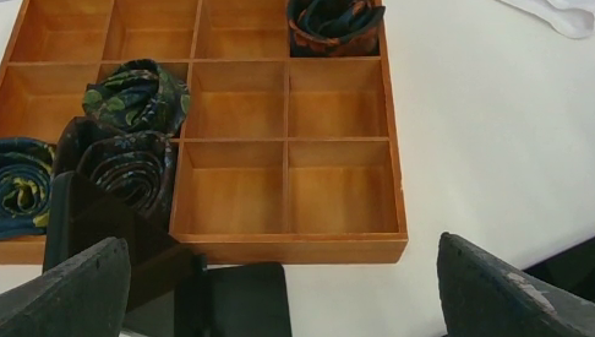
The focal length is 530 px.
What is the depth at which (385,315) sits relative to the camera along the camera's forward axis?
15.84 inches

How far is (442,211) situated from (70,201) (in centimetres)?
30.2

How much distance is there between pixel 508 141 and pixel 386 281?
0.18 m

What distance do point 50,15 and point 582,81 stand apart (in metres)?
0.53

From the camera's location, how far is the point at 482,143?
1.570 ft

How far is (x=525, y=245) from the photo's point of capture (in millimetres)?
429

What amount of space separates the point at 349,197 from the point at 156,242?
7.17 inches

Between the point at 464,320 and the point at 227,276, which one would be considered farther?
the point at 227,276

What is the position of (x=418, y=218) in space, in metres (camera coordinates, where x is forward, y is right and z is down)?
(0.443, 0.100, 0.042)

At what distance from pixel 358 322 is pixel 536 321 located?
32.4 cm

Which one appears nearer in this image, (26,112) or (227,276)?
(227,276)

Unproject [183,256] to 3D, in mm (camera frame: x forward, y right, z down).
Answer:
(358, -78, 60)

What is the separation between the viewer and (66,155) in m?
0.38

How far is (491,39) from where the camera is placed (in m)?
0.54

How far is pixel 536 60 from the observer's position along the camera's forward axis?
1.725 ft

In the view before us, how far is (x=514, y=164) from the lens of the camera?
1.533ft

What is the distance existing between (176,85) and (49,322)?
0.36 metres

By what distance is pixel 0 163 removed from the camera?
0.42 m

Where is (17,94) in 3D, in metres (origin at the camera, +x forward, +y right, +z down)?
(0.482, -0.258, -0.067)

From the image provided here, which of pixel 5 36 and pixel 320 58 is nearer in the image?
pixel 320 58

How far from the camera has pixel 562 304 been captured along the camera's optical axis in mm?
93

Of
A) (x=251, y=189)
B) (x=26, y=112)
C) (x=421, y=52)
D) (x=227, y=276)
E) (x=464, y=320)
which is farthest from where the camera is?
(x=421, y=52)

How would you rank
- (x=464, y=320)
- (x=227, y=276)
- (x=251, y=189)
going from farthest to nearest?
(x=251, y=189) > (x=227, y=276) > (x=464, y=320)
